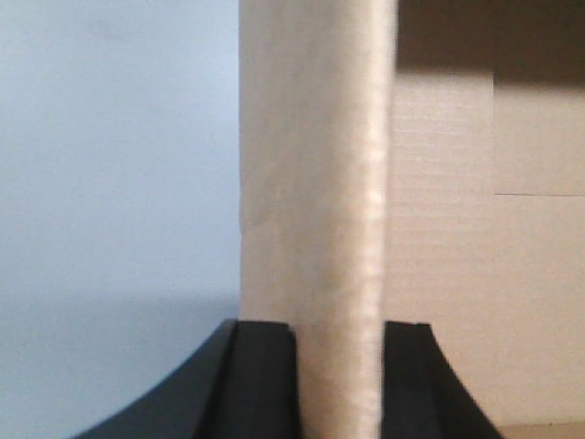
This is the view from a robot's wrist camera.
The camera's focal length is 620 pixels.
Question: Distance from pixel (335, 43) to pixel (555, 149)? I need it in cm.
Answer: 28.6

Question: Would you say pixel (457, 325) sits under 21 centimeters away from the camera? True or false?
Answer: False.

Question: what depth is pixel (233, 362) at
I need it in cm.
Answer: 10.0

